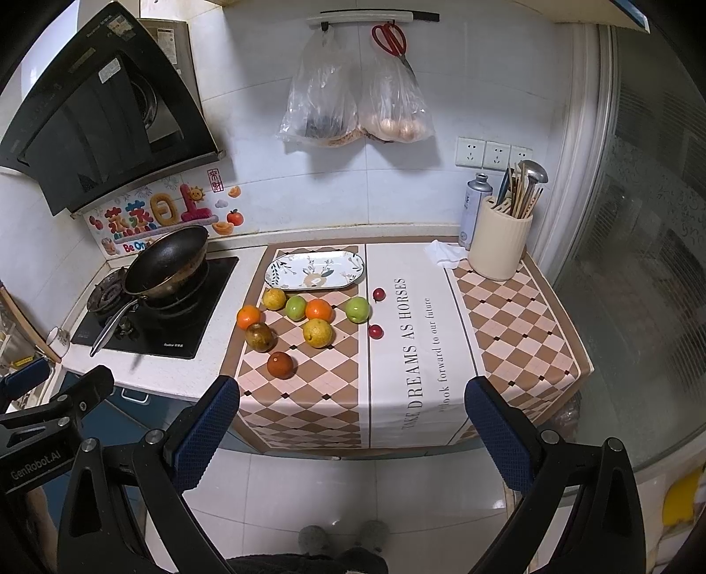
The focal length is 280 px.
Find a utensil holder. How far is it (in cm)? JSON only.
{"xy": [498, 242], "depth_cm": 62.2}
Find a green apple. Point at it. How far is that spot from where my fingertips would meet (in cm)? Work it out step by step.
Where the fingertips would meet: pixel (353, 376), depth ≈ 12.9 cm
Green apple: pixel (356, 307), depth ≈ 60.9 cm
Forward = object depth - fingertip depth = 60.9 - 12.9 = 48.0 cm
Right of the fingertips ≈ 1.2 cm
Down from the fingertips ≈ -2.0 cm
Straight-line distance = √(forward² + right² + down²) = √(48.0² + 1.2² + (-2.0)²) = 48.1 cm
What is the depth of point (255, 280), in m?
0.767
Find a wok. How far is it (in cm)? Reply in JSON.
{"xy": [163, 268], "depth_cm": 73.9}
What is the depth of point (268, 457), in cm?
107.9
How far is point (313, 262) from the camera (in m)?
0.785
